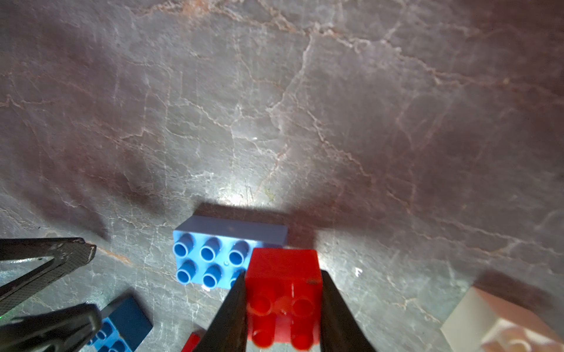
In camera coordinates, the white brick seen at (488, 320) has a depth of 9.5 centimeters.
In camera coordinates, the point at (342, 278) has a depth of 12.1 centimeters.
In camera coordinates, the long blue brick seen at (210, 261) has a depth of 10.6 centimeters.
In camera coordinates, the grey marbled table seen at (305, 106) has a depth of 10.3 centimeters.
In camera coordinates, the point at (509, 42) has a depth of 8.3 centimeters.
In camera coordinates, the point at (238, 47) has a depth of 10.3 centimeters.
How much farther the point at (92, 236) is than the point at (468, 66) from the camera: 6.4 centimeters.
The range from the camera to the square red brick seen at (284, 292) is 7.9 centimeters.
